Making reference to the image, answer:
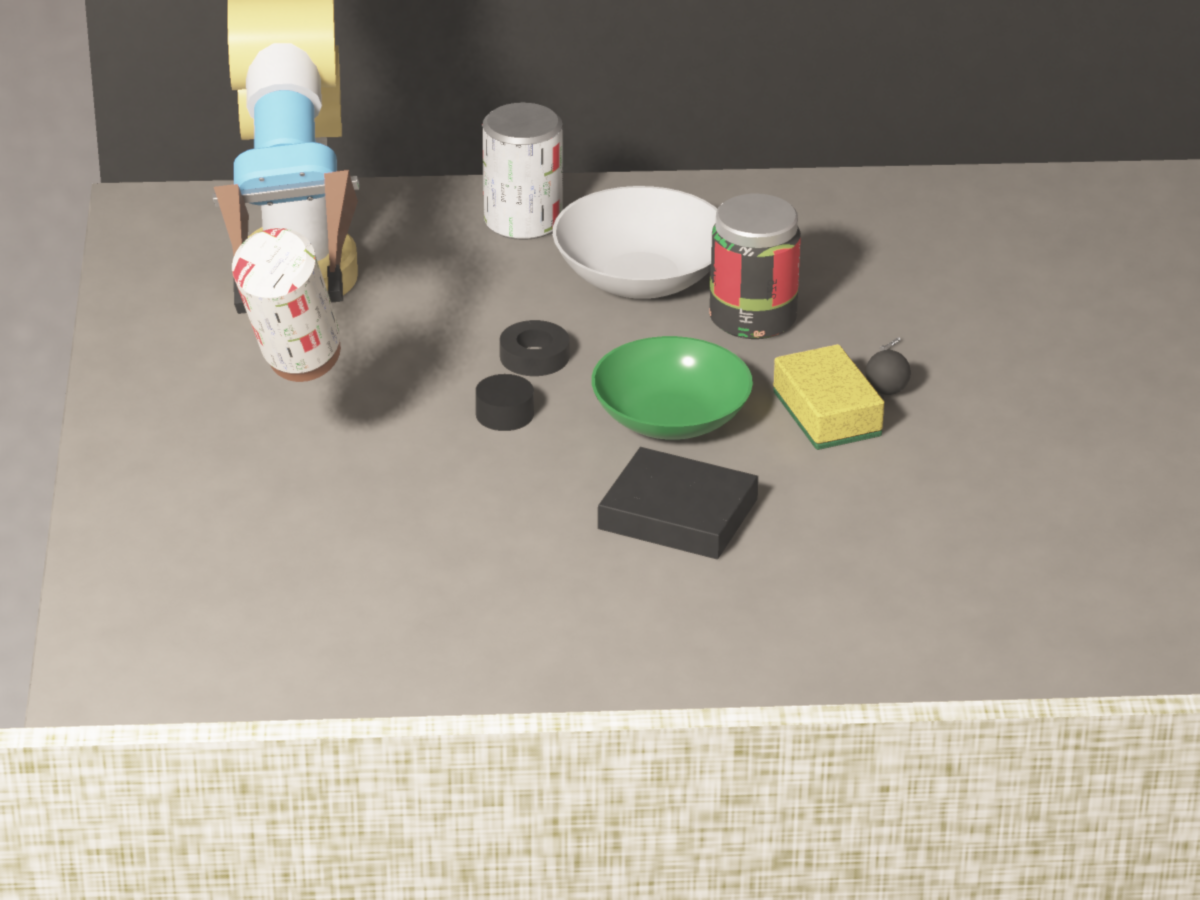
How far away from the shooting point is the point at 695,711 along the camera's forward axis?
7.930 ft

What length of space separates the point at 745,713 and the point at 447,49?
127.2 centimetres

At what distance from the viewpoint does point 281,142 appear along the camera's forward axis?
9.591 ft

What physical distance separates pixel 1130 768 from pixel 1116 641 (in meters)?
0.378

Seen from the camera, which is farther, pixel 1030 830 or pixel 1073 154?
pixel 1073 154

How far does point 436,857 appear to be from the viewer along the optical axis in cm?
245.8

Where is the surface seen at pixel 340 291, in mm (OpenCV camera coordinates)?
(-211, -129, 2858)

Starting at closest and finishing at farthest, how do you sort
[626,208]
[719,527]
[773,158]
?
[719,527], [626,208], [773,158]

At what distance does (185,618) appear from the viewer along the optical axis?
9.287 feet

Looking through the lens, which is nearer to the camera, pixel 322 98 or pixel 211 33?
pixel 322 98

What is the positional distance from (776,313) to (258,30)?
0.535 metres

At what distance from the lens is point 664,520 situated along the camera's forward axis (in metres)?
2.900

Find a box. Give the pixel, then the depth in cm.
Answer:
(678, 502), 292.1 cm

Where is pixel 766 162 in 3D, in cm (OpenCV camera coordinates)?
(17.1, -29.5, 361.4)

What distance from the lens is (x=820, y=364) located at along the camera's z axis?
10.070ft

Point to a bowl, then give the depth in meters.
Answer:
(637, 240), 3.289 meters

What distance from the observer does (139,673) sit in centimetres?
277.3

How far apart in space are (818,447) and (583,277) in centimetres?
30.8

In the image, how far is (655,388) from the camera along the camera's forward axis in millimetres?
3095
